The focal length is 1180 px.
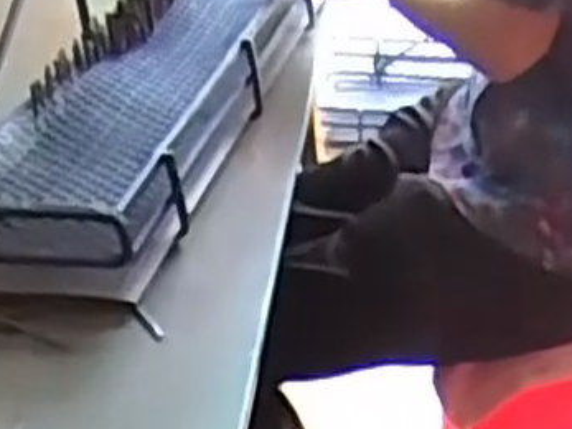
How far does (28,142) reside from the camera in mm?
937

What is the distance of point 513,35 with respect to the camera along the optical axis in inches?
34.61

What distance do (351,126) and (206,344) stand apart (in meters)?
1.76

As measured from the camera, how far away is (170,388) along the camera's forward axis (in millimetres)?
782

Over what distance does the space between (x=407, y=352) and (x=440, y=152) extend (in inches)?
8.64

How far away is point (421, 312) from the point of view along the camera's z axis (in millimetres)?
974

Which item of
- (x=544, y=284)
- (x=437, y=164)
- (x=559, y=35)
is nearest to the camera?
(x=559, y=35)

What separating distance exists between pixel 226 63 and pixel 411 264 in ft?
0.83

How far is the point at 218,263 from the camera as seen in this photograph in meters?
0.90

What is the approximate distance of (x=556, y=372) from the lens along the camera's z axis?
1.00 meters

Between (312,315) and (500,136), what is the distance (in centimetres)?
22.2

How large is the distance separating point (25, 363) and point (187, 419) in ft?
0.45

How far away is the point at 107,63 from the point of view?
105.1cm

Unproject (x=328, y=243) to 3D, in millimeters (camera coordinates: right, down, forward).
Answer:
(38, 25, 1035)

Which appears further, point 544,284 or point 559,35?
point 544,284

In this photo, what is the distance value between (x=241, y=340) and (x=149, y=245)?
131 mm

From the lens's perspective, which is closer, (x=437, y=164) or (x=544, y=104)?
(x=544, y=104)

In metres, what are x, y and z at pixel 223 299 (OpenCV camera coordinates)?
(-0.045, 0.061, 0.865)

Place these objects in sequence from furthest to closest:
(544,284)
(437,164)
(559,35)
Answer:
(437,164), (544,284), (559,35)

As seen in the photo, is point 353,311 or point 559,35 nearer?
point 559,35

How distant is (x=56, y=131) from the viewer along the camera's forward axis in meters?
0.95

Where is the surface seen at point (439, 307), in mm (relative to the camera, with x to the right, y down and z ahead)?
(126, 77, 970)

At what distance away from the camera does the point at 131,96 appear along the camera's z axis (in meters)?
1.00
